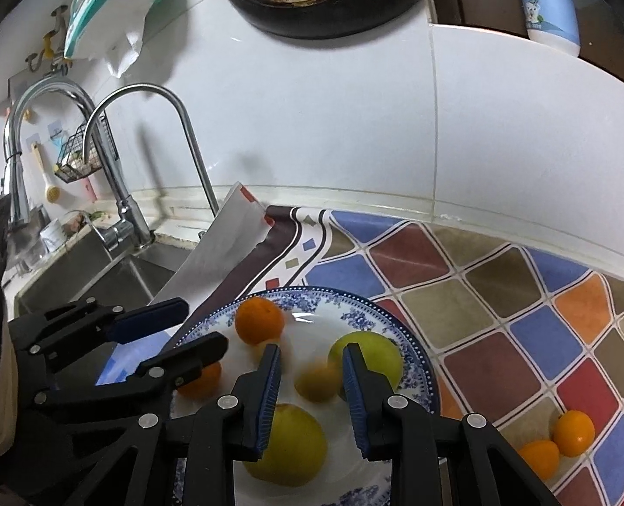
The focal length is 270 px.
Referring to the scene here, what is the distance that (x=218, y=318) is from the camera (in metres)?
0.235

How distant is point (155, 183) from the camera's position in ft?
1.612

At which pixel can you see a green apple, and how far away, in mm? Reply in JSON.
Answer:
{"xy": [373, 353], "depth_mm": 146}

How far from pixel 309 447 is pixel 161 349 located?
0.660 ft

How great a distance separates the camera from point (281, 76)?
253mm

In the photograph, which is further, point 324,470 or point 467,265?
point 467,265

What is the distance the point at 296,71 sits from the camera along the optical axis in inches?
9.53

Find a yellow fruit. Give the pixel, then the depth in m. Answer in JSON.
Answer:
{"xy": [286, 445], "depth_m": 0.108}

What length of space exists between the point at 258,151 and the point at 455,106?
242mm

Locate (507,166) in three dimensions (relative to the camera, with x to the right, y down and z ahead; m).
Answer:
(0.184, -0.087, 0.197)

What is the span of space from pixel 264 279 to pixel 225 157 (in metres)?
0.200

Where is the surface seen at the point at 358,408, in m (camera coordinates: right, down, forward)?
(0.015, 0.048, 0.073)

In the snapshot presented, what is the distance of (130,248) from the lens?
467mm

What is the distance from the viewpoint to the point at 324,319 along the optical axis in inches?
8.77

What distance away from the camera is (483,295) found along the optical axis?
22.1 cm

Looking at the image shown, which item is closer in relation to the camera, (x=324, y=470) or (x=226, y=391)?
(x=324, y=470)

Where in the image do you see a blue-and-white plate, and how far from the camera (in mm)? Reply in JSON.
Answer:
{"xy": [417, 371], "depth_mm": 163}

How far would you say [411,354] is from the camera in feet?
0.574

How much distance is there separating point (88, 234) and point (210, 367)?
814 mm

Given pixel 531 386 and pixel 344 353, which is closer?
pixel 344 353
